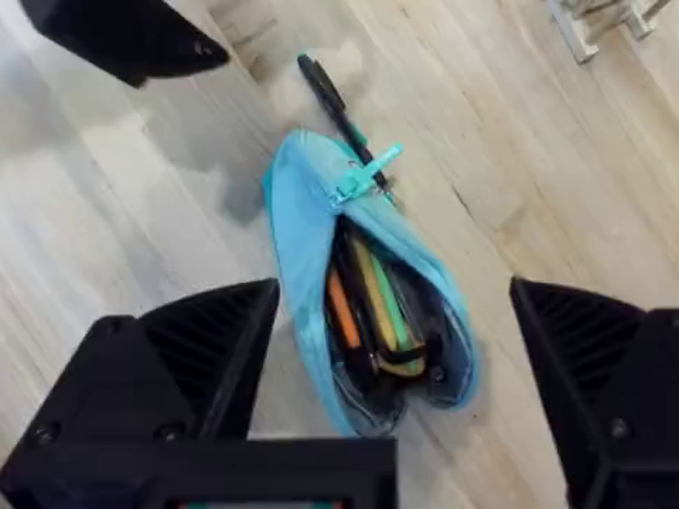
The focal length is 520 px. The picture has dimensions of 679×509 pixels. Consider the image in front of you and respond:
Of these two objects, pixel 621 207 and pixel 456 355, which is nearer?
pixel 456 355

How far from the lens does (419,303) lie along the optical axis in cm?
39.4

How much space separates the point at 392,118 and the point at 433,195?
0.075 m

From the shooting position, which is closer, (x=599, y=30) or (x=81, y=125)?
(x=81, y=125)

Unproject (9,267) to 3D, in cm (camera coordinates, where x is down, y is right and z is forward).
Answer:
(1.0, -23.9, 40.1)

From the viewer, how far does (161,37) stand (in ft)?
0.895

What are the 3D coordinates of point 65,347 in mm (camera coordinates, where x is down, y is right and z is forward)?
(67, -197, 397)

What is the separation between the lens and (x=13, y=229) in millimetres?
404

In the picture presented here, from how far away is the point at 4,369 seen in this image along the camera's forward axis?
0.392 m

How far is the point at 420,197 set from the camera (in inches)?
16.92

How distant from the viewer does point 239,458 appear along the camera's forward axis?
9.9 cm

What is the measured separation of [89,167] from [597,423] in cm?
40.5

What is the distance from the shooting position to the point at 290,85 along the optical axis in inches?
17.06

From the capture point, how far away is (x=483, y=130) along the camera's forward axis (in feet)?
1.449

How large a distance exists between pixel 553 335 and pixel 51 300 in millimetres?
373

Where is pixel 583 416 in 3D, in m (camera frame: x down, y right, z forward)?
(0.036, 0.055, 0.112)

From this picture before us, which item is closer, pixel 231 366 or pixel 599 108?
pixel 231 366

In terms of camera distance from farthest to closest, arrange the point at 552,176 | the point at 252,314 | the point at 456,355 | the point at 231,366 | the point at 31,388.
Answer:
1. the point at 552,176
2. the point at 31,388
3. the point at 456,355
4. the point at 252,314
5. the point at 231,366

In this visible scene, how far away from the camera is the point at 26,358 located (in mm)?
394

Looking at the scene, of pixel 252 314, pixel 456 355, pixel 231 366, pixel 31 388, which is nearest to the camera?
pixel 231 366

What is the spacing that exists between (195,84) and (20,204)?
6.22 inches

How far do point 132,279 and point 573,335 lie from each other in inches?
13.59

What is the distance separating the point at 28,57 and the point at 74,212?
128 millimetres
